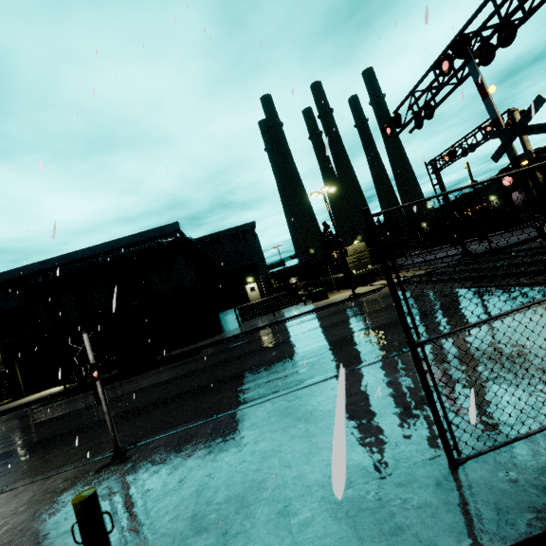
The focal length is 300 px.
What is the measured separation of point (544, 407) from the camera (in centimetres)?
409

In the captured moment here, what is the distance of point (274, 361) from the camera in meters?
12.0

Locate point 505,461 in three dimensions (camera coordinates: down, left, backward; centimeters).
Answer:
(204, -251, -338)

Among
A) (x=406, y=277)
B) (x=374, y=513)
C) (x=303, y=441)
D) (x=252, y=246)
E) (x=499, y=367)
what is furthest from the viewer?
(x=252, y=246)

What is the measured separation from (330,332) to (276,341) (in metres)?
3.25

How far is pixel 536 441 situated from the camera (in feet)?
11.6

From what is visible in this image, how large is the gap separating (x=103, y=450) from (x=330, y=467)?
696cm

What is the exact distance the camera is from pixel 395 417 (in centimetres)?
489

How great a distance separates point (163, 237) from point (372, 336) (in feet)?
71.9

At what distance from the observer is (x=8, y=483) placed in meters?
7.74

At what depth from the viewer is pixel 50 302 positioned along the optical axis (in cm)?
2588

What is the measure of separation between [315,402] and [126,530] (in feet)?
12.4

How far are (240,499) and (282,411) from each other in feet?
8.02

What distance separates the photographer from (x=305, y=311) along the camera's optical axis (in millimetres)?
23408

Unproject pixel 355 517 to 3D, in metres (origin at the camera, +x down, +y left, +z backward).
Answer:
(2.56, -0.86, -3.22)

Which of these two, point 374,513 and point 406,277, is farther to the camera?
point 406,277

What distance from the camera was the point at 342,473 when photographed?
558 millimetres

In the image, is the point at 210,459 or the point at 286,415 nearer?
the point at 210,459

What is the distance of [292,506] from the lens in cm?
363

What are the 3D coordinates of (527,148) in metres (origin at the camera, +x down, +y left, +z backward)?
(-3.32, -6.78, -8.35)

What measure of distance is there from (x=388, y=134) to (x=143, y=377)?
743 inches

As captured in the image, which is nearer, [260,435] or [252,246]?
[260,435]

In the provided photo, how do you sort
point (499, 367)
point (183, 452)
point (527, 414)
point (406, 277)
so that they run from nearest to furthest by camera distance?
point (527, 414)
point (499, 367)
point (183, 452)
point (406, 277)
